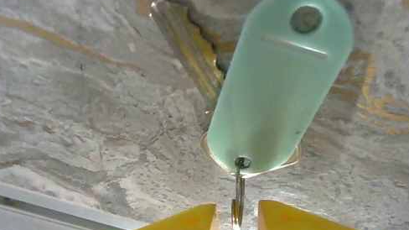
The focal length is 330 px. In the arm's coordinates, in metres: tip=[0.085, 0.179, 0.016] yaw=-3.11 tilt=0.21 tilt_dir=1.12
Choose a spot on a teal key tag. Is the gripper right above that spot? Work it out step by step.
Teal key tag: pixel (280, 90)
Spot straight below the gripper: (241, 193)
Error right in the image ≈ 0.010 m
Error up in the image ≈ 0.041 m
Image right, in the arm's axes = (cos(yaw), sin(yaw)) = (cos(-3.11), sin(-3.11)) = (-1.000, -0.032)
Image up, in the arm's axes = (-sin(yaw), cos(yaw)) = (0.032, -1.000)
Move = error right × image right + error up × image up = 0.010 × (-1.000, -0.032) + 0.041 × (0.032, -1.000) = (-0.009, -0.041) m
New position = tip + move = (0.085, 0.179) + (-0.009, -0.041) = (0.076, 0.138) m
Distance to move = √((-0.009)² + (-0.041)²) = 0.042 m
Lined up (within 0.02 m)? 0.042 ≥ 0.02, so no
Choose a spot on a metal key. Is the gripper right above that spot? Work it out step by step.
Metal key: pixel (185, 48)
Spot straight below the gripper: (241, 193)
Error right in the image ≈ -0.010 m
Error up in the image ≈ 0.050 m
Image right, in the arm's axes = (cos(yaw), sin(yaw)) = (cos(-3.11), sin(-3.11)) = (-1.000, -0.032)
Image up, in the arm's axes = (-sin(yaw), cos(yaw)) = (0.032, -1.000)
Move = error right × image right + error up × image up = -0.010 × (-1.000, -0.032) + 0.050 × (0.032, -1.000) = (0.012, -0.050) m
New position = tip + move = (0.085, 0.179) + (0.012, -0.050) = (0.097, 0.129) m
Distance to move = √(0.012² + (-0.050)²) = 0.051 m
Lined up (within 0.02 m)? 0.051 ≥ 0.02, so no
